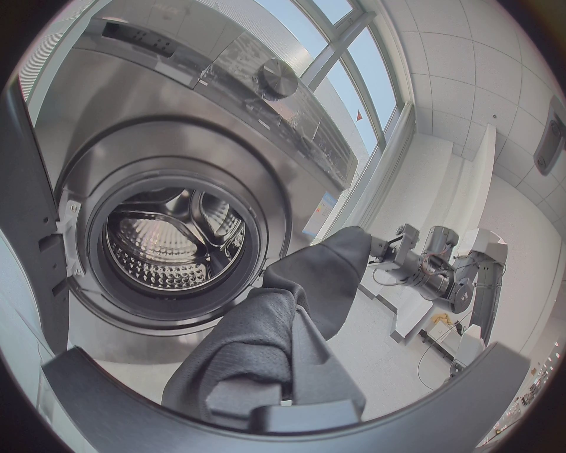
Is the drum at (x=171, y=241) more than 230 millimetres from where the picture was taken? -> yes
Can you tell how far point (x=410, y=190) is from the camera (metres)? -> ~1.85 metres
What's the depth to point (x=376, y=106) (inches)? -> ~53 inches
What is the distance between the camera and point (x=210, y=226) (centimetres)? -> ~54 centimetres
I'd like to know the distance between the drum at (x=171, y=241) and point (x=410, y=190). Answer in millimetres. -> ~2772 millimetres
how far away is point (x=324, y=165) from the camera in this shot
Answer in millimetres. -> ~292 millimetres
